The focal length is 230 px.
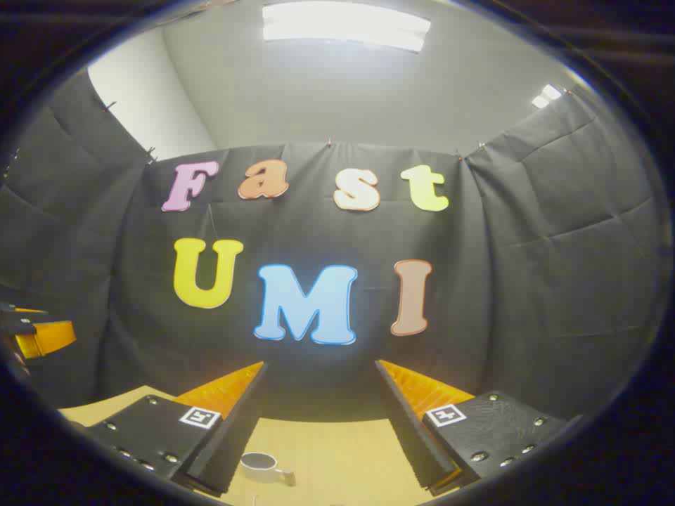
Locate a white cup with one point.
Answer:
(263, 466)

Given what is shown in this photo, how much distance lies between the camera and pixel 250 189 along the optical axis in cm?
98.4

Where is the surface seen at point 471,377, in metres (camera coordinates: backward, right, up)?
(-0.632, 0.530, -0.539)

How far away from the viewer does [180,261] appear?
746 mm

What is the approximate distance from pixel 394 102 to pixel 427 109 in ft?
1.51

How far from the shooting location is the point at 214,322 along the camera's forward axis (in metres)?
0.68

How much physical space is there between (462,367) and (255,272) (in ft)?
2.97

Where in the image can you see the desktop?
(331,450)

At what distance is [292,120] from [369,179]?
8.014 feet

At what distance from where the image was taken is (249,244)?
0.83 m

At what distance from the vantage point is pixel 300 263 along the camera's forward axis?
0.81 meters

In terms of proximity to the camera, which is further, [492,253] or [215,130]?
[215,130]

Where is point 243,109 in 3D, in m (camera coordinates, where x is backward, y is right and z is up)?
(-2.415, -1.303, 2.353)

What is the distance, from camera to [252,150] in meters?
1.21

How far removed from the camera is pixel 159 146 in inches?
56.84

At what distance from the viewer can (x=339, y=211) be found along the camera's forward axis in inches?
37.06

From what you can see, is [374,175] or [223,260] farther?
[374,175]

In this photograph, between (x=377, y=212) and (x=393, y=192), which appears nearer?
(x=377, y=212)

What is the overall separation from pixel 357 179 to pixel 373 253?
1.559ft
